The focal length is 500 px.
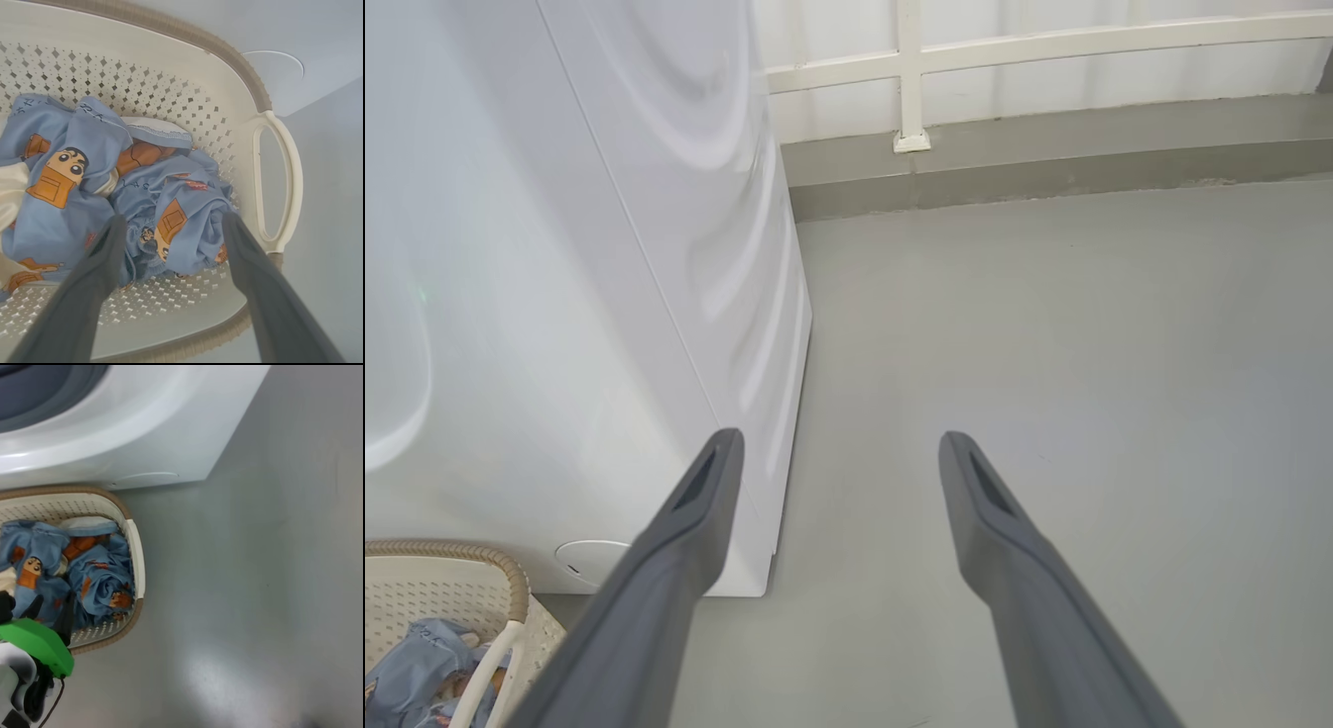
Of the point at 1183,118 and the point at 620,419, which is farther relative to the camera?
the point at 1183,118

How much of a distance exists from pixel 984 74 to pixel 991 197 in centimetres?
27.9

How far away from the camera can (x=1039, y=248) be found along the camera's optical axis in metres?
0.791

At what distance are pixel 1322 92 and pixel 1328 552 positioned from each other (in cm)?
102.2

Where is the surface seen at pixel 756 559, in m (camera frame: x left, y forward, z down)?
(0.074, 0.397, 0.157)

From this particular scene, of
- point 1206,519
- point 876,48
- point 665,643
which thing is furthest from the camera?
point 876,48

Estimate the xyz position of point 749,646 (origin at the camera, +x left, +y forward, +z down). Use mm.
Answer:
(82, 408, 234)

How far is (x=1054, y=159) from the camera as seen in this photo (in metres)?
0.871

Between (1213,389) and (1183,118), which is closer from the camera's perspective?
(1213,389)

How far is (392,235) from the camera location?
18.8 cm

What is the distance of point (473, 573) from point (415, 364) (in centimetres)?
21.0

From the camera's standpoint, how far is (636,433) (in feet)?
0.859

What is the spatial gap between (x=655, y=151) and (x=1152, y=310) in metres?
0.628

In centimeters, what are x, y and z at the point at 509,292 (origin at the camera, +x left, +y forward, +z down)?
(14.3, 20.1, -3.0)

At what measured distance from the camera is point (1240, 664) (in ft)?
1.170

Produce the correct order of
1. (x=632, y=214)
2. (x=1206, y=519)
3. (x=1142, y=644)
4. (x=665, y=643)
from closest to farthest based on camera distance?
(x=665, y=643), (x=632, y=214), (x=1142, y=644), (x=1206, y=519)

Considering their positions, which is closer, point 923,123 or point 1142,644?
point 1142,644

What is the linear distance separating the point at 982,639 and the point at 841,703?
4.69 inches

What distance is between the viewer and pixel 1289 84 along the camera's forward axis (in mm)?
965

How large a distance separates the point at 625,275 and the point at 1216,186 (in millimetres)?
997

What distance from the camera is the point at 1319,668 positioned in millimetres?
346

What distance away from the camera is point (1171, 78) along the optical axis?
974 mm

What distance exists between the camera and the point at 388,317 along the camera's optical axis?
0.763ft
